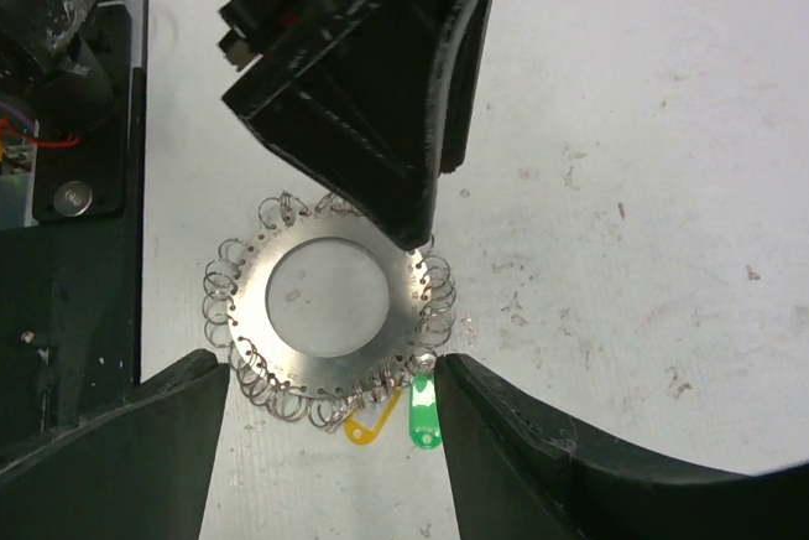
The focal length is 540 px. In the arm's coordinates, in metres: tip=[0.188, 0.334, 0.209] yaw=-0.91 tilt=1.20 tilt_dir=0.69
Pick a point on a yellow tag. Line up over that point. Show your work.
Yellow tag: pixel (363, 434)
Spot straight below the gripper: (358, 429)
Gap right in the image ≈ 0.003 m
Gap up in the image ≈ -0.002 m
Image right, in the arm's axes = (cos(yaw), sin(yaw)) = (cos(-0.91), sin(-0.91)) = (0.614, -0.790)
Image up, in the arm's axes = (-sin(yaw), cos(yaw)) = (0.790, 0.614)
Move = gap right × image right + gap up × image up = 0.003 × (0.614, -0.790) + (-0.002) × (0.790, 0.614) = (0.000, -0.004) m
Target = tip + move = (0.188, 0.334) + (0.000, -0.004) = (0.188, 0.330) m
Length of the move = √(0.000² + (-0.004)²) = 0.004 m
Lined up before the move (within 0.02 m)? 0.004 < 0.02, so yes
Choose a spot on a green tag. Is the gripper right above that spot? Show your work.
Green tag: pixel (424, 427)
Spot straight below the gripper: (358, 429)
Gap right in the image ≈ 0.042 m
Gap up in the image ≈ 0.000 m
Image right, in the arm's axes = (cos(yaw), sin(yaw)) = (cos(-0.91), sin(-0.91)) = (0.614, -0.790)
Image up, in the arm's axes = (-sin(yaw), cos(yaw)) = (0.790, 0.614)
Move = gap right × image right + gap up × image up = 0.042 × (0.614, -0.790) + 0.000 × (0.790, 0.614) = (0.026, -0.033) m
Target = tip + move = (0.188, 0.334) + (0.026, -0.033) = (0.214, 0.301) m
Length of the move = √(0.026² + (-0.033)²) = 0.042 m
Lined up (within 0.02 m)? 0.042 ≥ 0.02, so no
